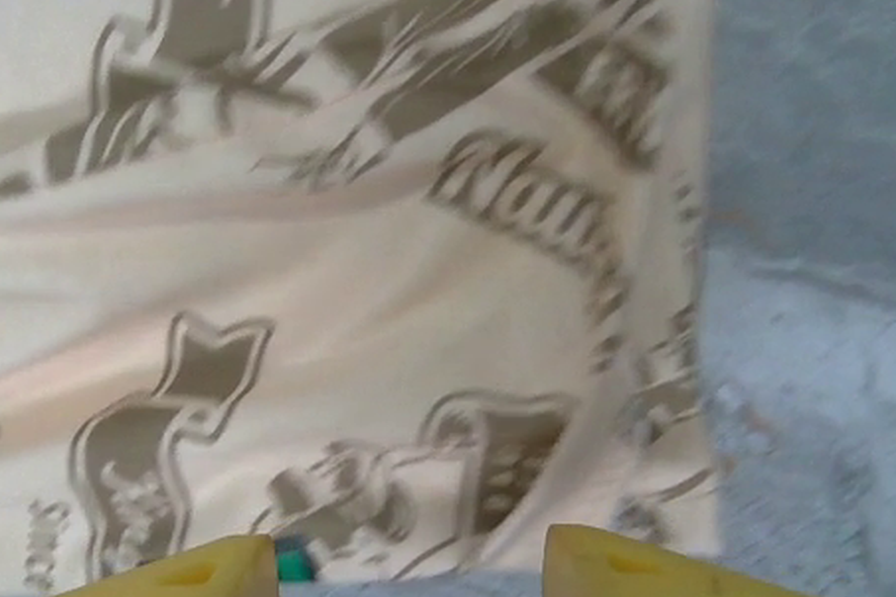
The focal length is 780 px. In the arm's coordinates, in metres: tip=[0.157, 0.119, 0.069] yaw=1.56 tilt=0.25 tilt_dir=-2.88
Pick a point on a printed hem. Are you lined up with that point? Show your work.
Printed hem: pixel (420, 471)
Where the gripper would land: (428, 418)
Gap right in the picture ~ -0.001 m
Gap up in the picture ~ -0.010 m
Picture right, in the arm's axes = (cos(yaw), sin(yaw)) = (cos(1.56), sin(1.56)) = (0.011, 1.000)
Picture up, in the arm's axes = (-sin(yaw), cos(yaw)) = (-1.000, 0.011)
Move = gap right * picture right + gap up * picture up = -0.001 * (0.011, 1.000) + (-0.010) * (-1.000, 0.011) = (0.010, -0.001) m
Target = tip + move = (0.157, 0.119) + (0.010, -0.001) = (0.167, 0.118) m
Length of the move = sqrt(0.010**2 + (-0.001)**2) = 0.010 m
Lined up (within 0.02 m)? 0.010 < 0.02, so yes
